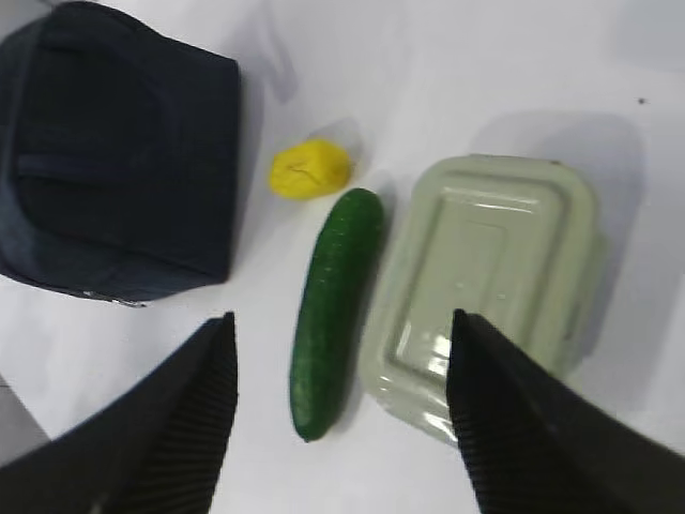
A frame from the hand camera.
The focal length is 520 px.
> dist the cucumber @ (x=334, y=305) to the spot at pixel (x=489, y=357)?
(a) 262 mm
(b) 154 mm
(a)
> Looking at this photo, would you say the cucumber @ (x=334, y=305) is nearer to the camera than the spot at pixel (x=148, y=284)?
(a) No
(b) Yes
(b)
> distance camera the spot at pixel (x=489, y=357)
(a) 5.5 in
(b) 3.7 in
(b)
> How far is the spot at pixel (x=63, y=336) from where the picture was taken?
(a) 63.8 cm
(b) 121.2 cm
(a)
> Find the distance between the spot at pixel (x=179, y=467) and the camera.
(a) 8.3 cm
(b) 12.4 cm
(a)
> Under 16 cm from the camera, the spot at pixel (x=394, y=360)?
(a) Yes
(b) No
(b)
